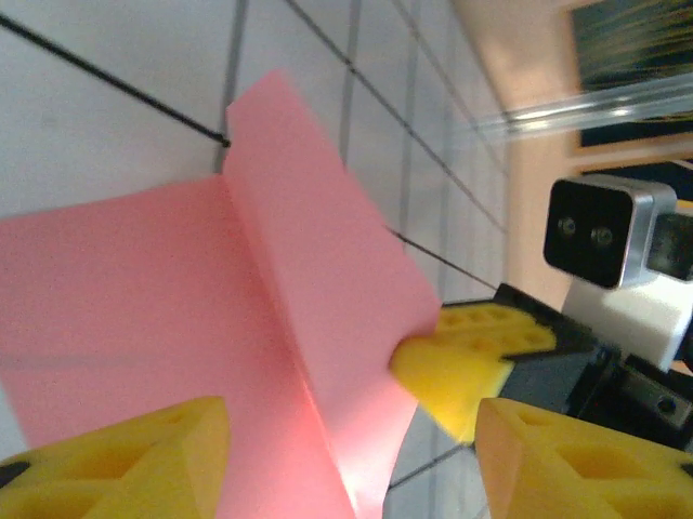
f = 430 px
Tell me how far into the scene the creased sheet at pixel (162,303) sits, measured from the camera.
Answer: 170 mm.
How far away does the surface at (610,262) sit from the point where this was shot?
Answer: 168 mm.
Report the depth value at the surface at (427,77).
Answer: 423 mm.
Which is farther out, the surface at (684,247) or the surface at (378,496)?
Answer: The surface at (378,496).
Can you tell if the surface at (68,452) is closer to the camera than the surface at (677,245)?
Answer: Yes.
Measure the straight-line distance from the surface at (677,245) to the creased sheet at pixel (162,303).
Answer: 197 mm.
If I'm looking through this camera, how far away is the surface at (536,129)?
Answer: 763 mm.
